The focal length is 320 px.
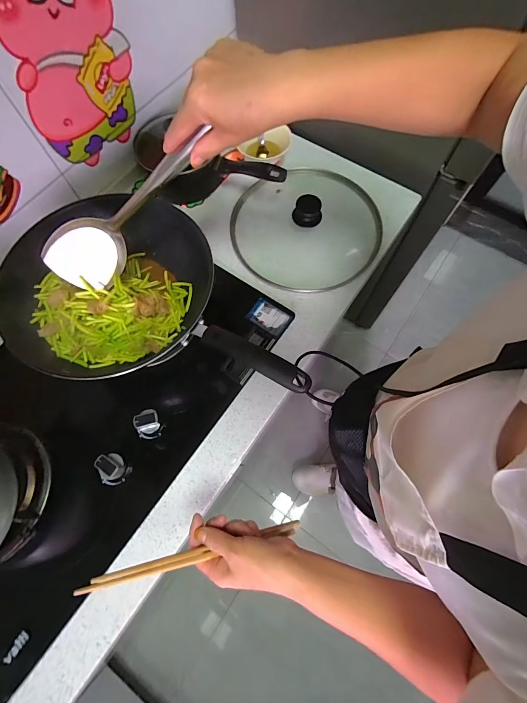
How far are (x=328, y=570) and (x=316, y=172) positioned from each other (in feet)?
2.56

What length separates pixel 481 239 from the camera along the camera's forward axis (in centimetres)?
164.2

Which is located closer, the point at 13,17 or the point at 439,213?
the point at 13,17

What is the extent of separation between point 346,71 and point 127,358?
0.46 meters

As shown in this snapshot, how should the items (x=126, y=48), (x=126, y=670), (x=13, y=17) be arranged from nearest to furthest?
(x=13, y=17)
(x=126, y=48)
(x=126, y=670)

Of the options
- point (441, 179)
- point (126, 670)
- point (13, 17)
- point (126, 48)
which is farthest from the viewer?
point (126, 670)

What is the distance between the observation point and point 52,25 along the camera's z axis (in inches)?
19.78

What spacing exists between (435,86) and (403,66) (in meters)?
0.03

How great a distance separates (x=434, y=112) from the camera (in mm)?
297

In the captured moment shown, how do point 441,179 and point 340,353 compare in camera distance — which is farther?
point 340,353

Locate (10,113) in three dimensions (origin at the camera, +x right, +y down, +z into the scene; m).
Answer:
(-0.408, -0.384, 0.520)

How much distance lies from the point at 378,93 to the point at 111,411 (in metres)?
0.79

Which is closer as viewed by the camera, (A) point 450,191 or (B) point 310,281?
(B) point 310,281

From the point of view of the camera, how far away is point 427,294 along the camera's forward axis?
155.5cm

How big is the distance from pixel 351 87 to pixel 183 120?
155 millimetres

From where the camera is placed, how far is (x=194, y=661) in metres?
1.17

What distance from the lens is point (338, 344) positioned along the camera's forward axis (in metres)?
1.45

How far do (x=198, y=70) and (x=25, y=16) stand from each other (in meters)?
0.42

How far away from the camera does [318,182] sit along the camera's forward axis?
74.7cm

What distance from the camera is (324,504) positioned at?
4.268ft

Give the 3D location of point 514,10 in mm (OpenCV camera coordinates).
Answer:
(605, -823, 777)

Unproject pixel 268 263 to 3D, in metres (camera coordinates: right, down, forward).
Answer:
(0.011, -0.188, 0.687)

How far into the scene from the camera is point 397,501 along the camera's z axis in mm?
279
